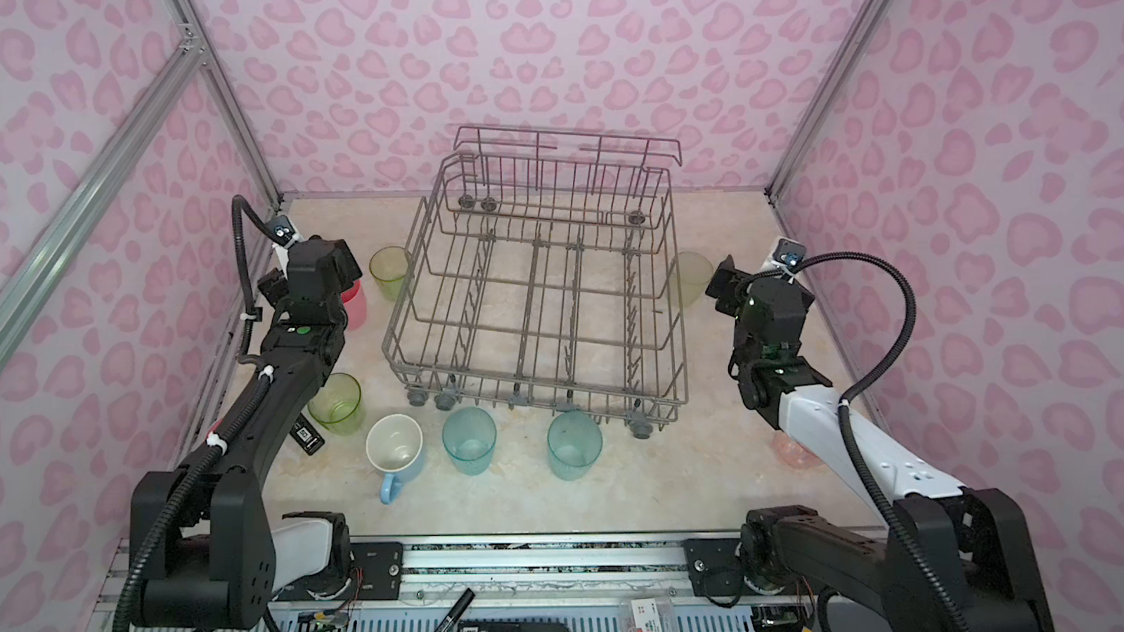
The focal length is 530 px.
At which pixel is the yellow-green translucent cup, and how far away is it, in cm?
(390, 280), 98.0 cm
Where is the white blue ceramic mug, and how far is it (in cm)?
(391, 437), 78.1 cm
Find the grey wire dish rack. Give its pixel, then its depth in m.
(537, 266), 1.052 m
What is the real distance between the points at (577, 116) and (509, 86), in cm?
16.2
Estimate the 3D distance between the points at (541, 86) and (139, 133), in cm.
69.2
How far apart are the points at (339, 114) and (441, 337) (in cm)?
51.7
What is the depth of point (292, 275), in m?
0.631
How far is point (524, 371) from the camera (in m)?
0.905
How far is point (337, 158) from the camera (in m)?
1.188
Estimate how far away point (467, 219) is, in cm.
111.3
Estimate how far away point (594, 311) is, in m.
1.031
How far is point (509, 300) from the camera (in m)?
1.042
